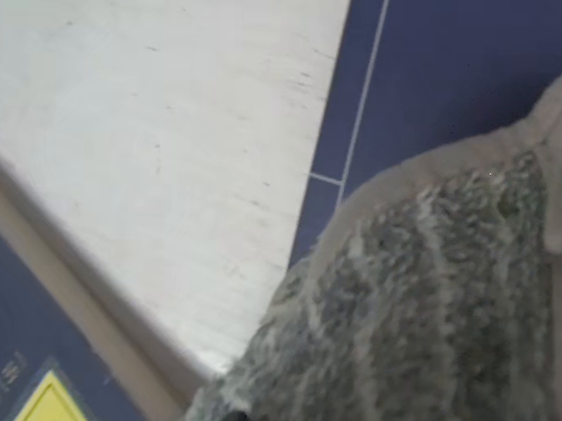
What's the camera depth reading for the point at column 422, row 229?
0.093m from the camera.
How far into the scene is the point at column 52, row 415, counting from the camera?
Somewhere near 0.180m.
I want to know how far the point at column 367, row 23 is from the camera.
Depth: 0.137m.
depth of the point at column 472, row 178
Approximately 0.093m.
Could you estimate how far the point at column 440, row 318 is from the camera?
Depth: 0.087m.
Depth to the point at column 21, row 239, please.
The depth is 0.186m.
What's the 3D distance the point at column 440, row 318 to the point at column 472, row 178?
Straight line: 0.023m.
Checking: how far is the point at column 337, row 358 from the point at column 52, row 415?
About 0.111m.
